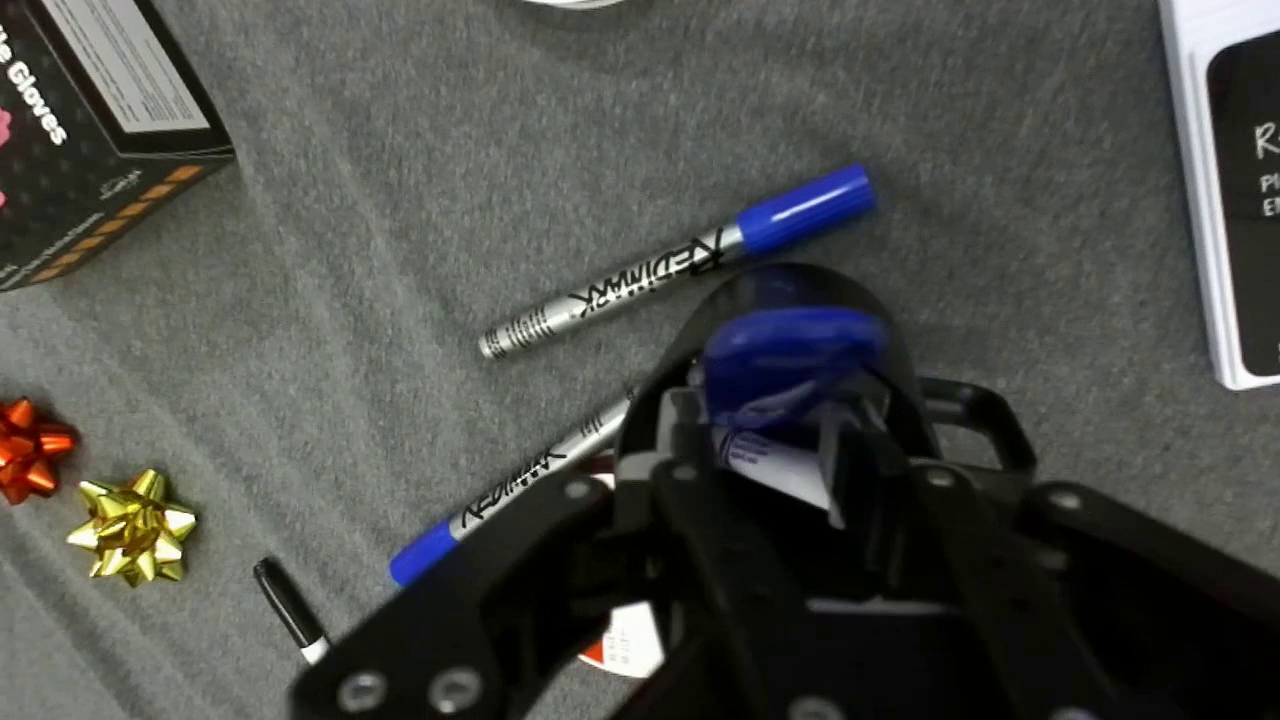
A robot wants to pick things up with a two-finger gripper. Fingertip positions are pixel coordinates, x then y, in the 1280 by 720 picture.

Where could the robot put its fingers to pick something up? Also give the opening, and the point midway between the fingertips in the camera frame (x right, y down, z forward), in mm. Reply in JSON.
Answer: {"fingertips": [[116, 461], [150, 587]], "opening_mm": 80, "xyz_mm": [-277, 90, 402]}

